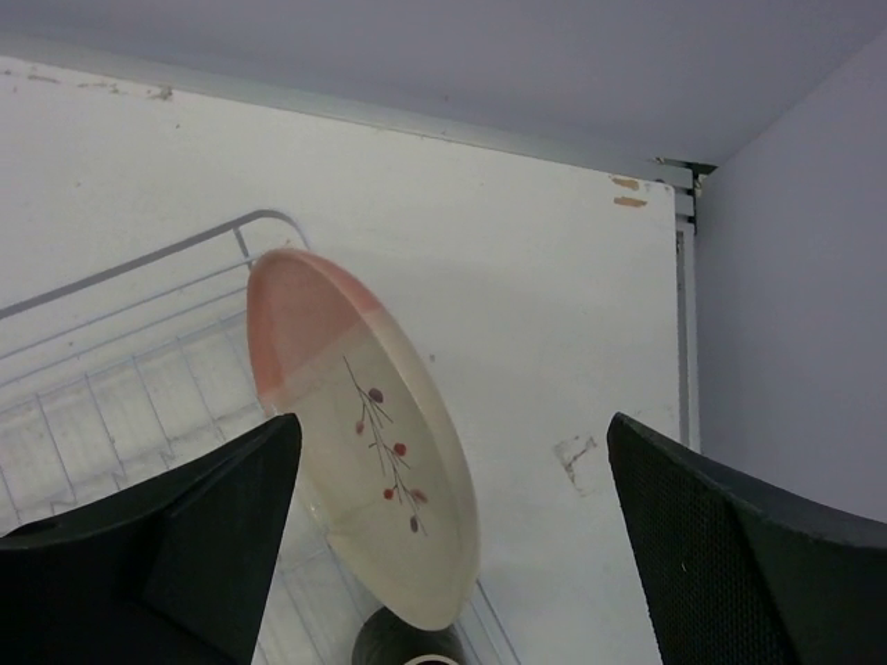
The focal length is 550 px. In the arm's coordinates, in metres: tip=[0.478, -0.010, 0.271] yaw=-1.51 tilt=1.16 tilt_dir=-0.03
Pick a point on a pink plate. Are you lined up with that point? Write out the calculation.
Pink plate: pixel (383, 467)
Spot straight below the gripper: (420, 431)
Gap right in the picture ≈ -0.010 m
Gap up in the picture ≈ -0.011 m
Picture right, in the arm's axes = (cos(yaw), sin(yaw)) = (cos(-1.51), sin(-1.51)) = (0.061, -0.998)
Picture up, in the arm's axes = (-sin(yaw), cos(yaw)) = (0.998, 0.061)
Move = gap right · picture right + gap up · picture up = -0.010 · (0.061, -0.998) + (-0.011) · (0.998, 0.061) = (-0.012, 0.009) m
Goal = tip + move = (0.478, -0.010) + (-0.012, 0.009) = (0.466, -0.001) m
Distance to move = √((-0.012)² + 0.009²) = 0.015 m
Lined up (within 0.02 m)? 0.015 < 0.02, so yes
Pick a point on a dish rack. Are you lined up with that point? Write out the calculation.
Dish rack: pixel (128, 377)
Spot straight below the gripper: (420, 431)
Gap right in the picture ≈ -0.179 m
Gap up in the picture ≈ 0.054 m
Picture right, in the arm's axes = (cos(yaw), sin(yaw)) = (cos(-1.51), sin(-1.51)) = (0.061, -0.998)
Picture up, in the arm's axes = (-sin(yaw), cos(yaw)) = (0.998, 0.061)
Move = gap right · picture right + gap up · picture up = -0.179 · (0.061, -0.998) + 0.054 · (0.998, 0.061) = (0.043, 0.182) m
Goal = tip + move = (0.478, -0.010) + (0.043, 0.182) = (0.521, 0.172) m
Distance to move = √(0.043² + 0.182²) = 0.187 m
Lined up (within 0.02 m)? 0.187 ≥ 0.02, so no
